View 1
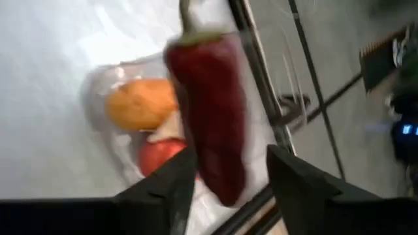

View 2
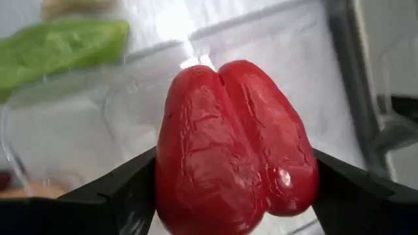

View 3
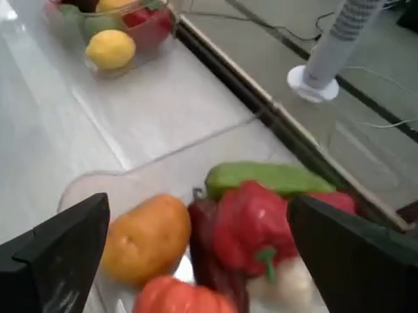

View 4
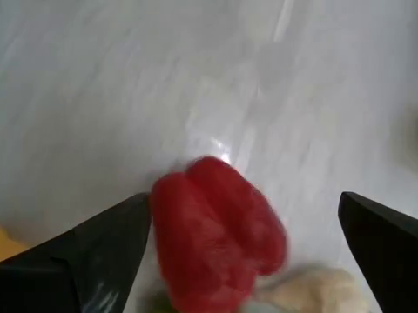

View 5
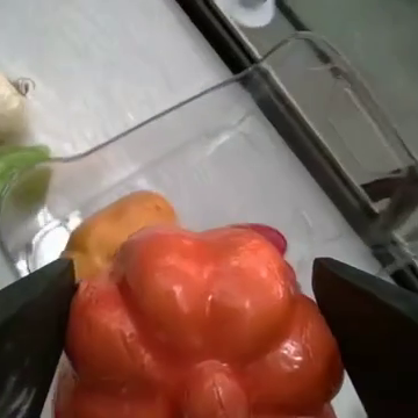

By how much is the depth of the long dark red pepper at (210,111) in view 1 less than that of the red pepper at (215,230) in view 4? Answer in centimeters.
3.1
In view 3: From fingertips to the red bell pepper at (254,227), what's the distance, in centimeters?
12.7
